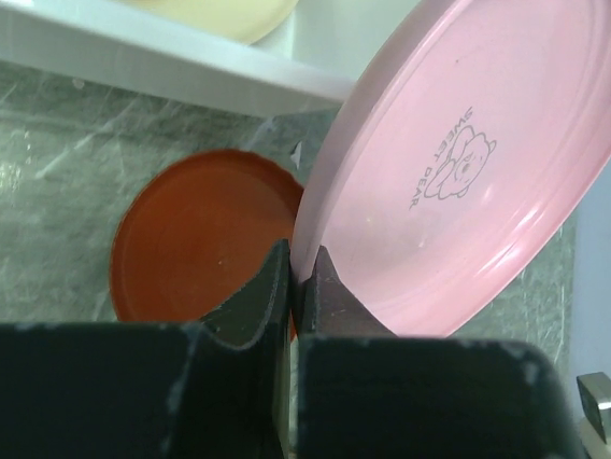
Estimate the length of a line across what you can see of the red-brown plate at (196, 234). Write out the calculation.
Actual size: about 15.8 cm
Opposite edges: (117, 313), (271, 160)
Size in the image = sqrt((271 - 117)^2 + (313 - 160)^2) = 217 px
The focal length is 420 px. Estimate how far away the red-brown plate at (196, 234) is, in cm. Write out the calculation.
Distance = focal length * actual size / size in the image = 420 * 15.8 / 217 = 30.6 cm
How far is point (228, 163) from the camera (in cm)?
33.0
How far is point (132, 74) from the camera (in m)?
0.21
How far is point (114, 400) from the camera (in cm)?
3.0
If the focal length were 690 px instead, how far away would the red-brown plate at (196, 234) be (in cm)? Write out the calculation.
Distance = focal length * actual size / size in the image = 690 * 15.8 / 217 = 50.2 cm
